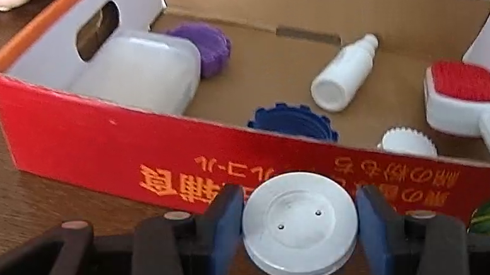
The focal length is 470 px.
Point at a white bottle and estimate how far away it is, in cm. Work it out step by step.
Pixel: (344, 73)
Endpoints: (332, 59), (362, 84)
Span in the image = sqrt((362 - 332)^2 + (84 - 59)^2) = 39 px
Actual span ≈ 2.9 cm
Distance = focal length * actual span / span in the image = 470 * 2.9 / 39 = 34.9 cm
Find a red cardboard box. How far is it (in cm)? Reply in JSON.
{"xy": [190, 158], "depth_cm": 21.6}
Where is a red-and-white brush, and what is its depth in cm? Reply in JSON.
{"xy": [488, 114], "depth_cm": 25.5}
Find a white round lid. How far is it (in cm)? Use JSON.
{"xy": [299, 228], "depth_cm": 14.1}
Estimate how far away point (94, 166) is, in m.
0.228
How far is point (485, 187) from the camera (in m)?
0.213
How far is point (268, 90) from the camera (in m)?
0.355
